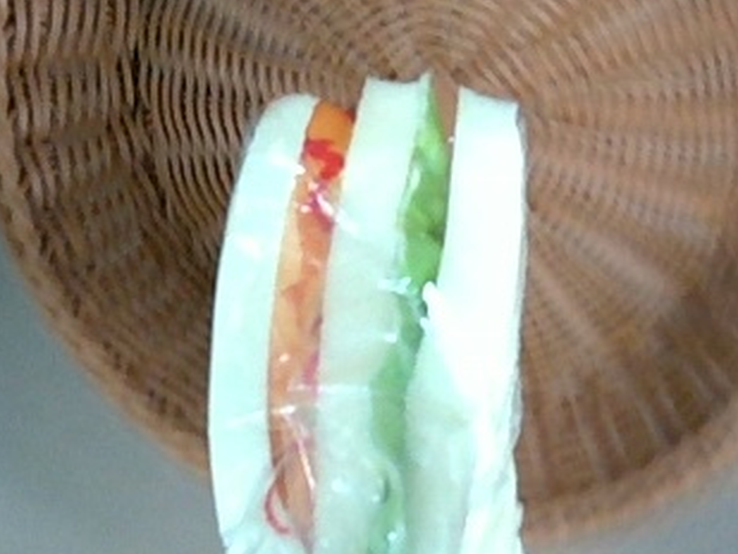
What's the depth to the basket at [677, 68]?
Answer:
About 296 mm
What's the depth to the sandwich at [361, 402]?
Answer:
About 129 mm
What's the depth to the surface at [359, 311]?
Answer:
About 134 mm
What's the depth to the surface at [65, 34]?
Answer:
About 319 mm
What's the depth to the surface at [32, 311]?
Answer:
About 400 mm
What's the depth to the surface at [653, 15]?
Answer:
About 293 mm
